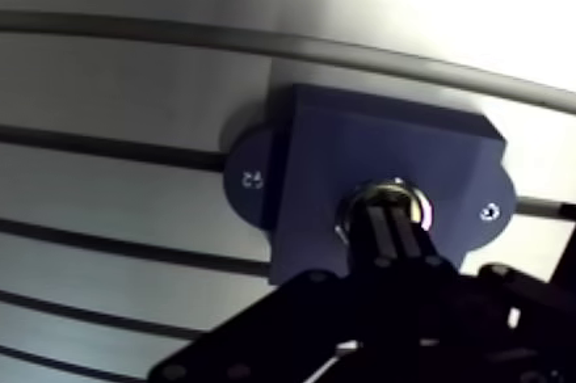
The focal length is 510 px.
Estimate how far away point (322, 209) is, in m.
0.18
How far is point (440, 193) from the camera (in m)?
0.18
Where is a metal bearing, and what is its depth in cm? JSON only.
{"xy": [421, 205], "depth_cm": 17.7}
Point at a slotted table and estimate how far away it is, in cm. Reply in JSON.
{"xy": [68, 84], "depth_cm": 18.1}
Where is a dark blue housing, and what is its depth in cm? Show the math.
Position in the image: (314, 169)
Edge pixels: (225, 191), (502, 161)
Apparent span = sqrt((502 - 225)^2 + (191 - 161)^2) = 279 px
Physical span: about 10.3 cm
Depth = focal length * physical span / apparent span = 510 * 10.3 / 279 = 18.8 cm
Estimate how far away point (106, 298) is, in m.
0.23
